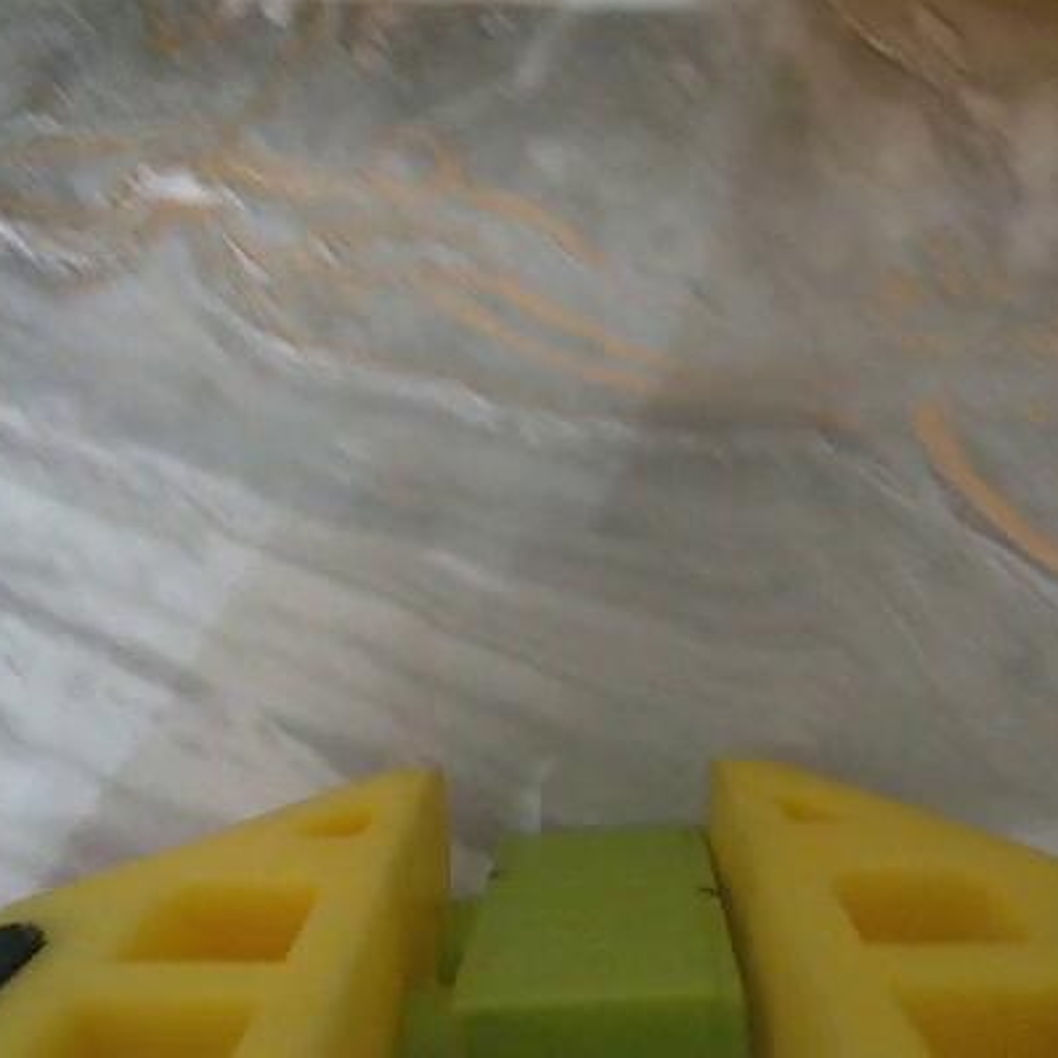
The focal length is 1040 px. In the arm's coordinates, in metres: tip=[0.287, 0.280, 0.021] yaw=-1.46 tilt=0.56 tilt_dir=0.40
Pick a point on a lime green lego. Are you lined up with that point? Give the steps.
Lime green lego: at (603, 958)
Spot straight below the gripper: (577, 814)
Offset right in the picture: about 0.006 m
Offset up in the picture: about -0.003 m
Picture right, in the arm's axes = (cos(yaw), sin(yaw)) = (cos(-1.46), sin(-1.46)) = (0.111, -0.994)
Picture up, in the arm's axes = (-sin(yaw), cos(yaw)) = (0.994, 0.111)
Move = offset right * picture right + offset up * picture up = 0.006 * (0.111, -0.994) + (-0.003) * (0.994, 0.111) = (-0.002, -0.006) m
Goal = tip + move = (0.287, 0.280) + (-0.002, -0.006) = (0.285, 0.274) m
Length of the move = sqrt((-0.002)^2 + (-0.006)^2) = 0.006 m
Lined up (within 0.02 m)? 0.006 < 0.02, so yes
